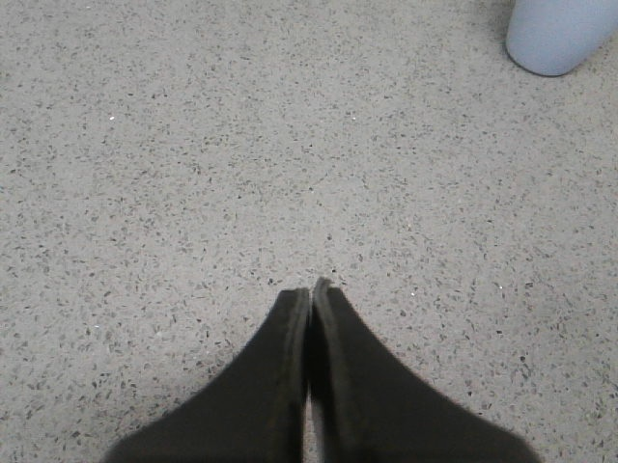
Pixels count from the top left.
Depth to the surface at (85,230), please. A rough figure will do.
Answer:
It's about 25cm away.
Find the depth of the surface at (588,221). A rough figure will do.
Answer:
28cm, roughly.
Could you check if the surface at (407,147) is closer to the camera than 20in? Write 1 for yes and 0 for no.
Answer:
1
